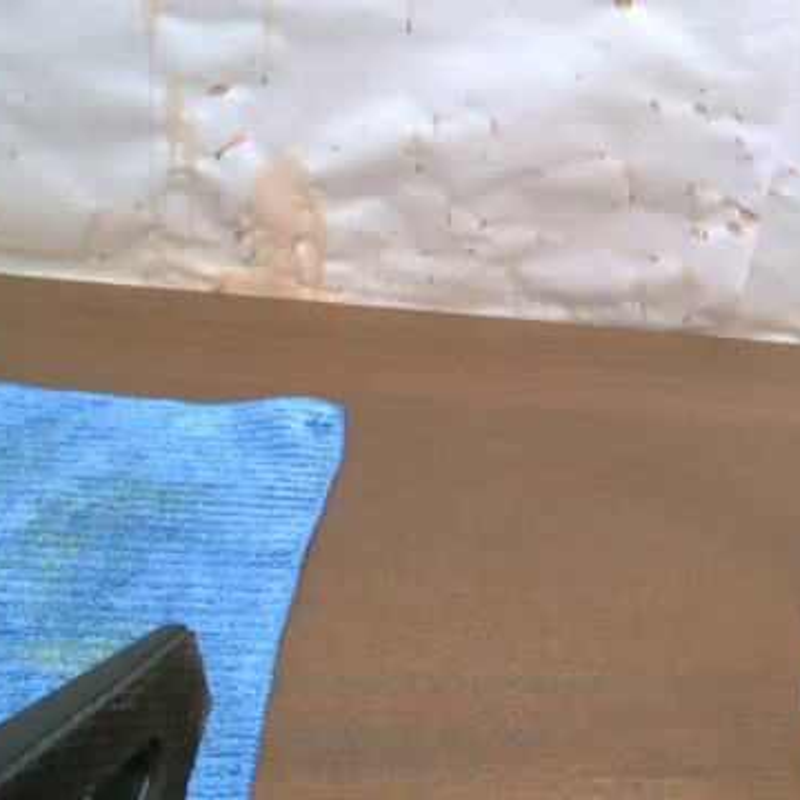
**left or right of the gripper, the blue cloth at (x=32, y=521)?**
left

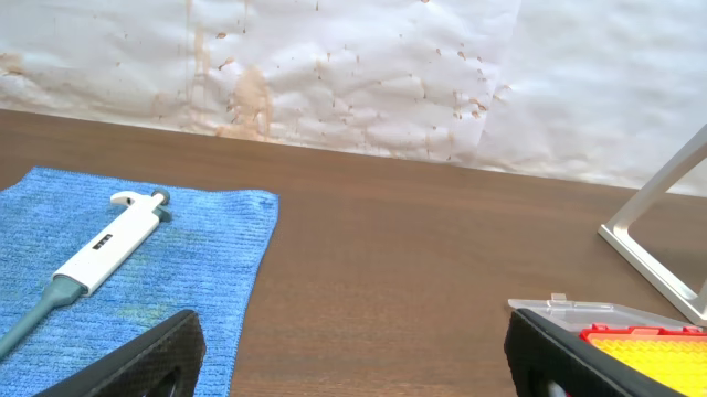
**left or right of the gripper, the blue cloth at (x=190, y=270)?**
left

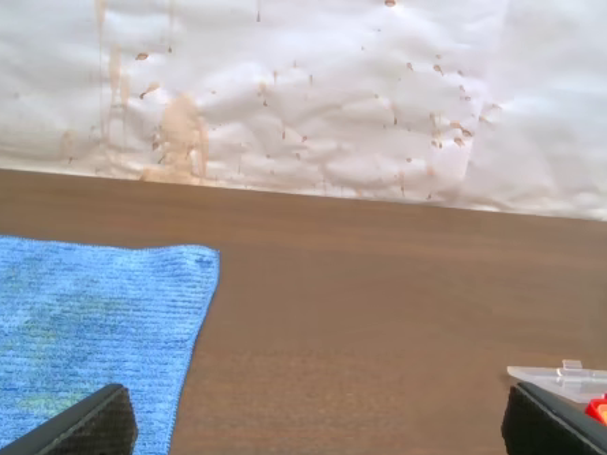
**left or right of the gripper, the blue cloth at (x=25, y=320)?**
left

